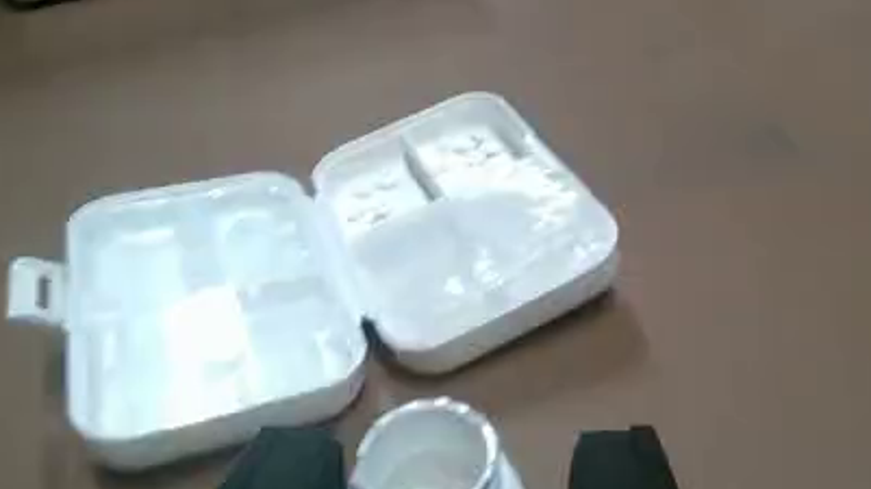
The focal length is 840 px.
The actual length of the white medicine box @ (211, 305) is close to 15.2 cm.
